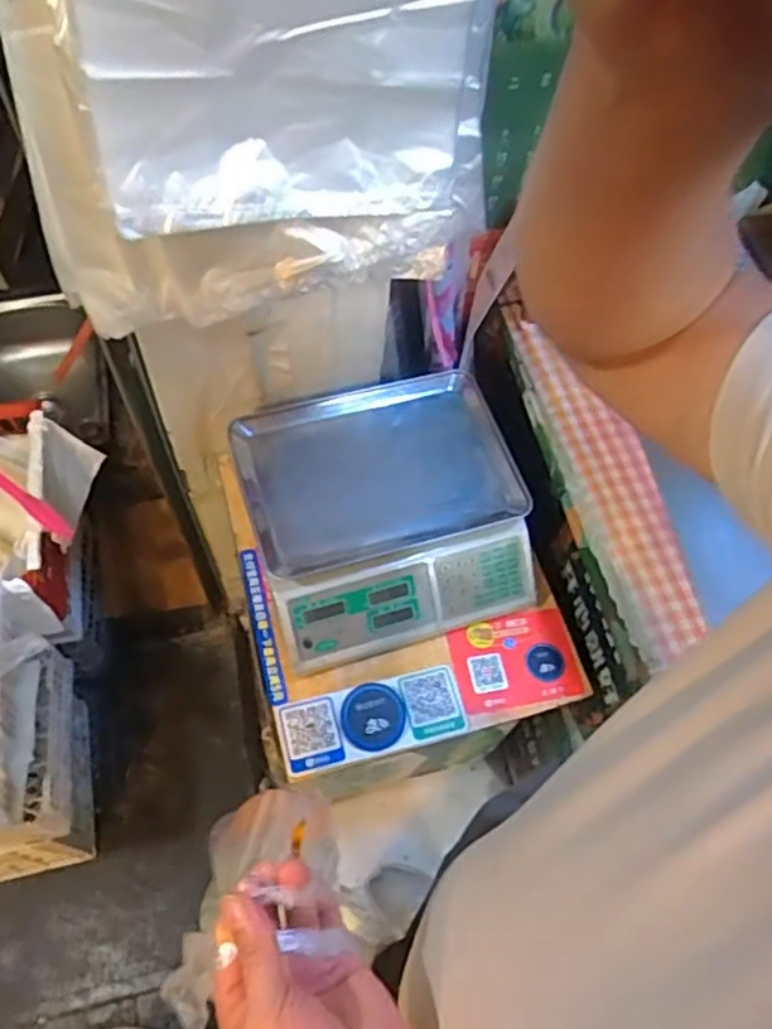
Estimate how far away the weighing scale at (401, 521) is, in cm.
99.4
